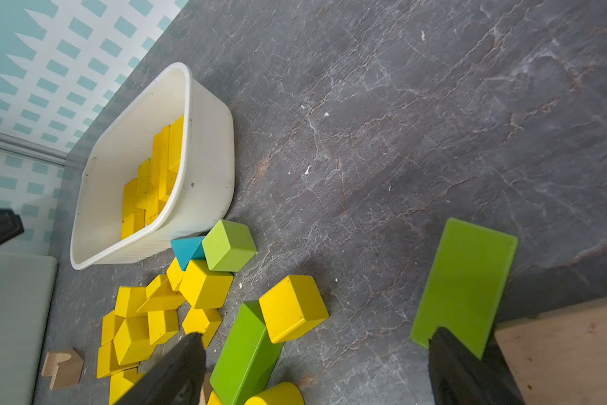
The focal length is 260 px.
If you had to point to where the green block at (472, 264) isn't, would you point left or right of centre? Left.
Suppose the picture is mirrored top-to-bottom. Is the yellow cube at (292, 304) then to the right or left of the green block at (472, 264)? Left.
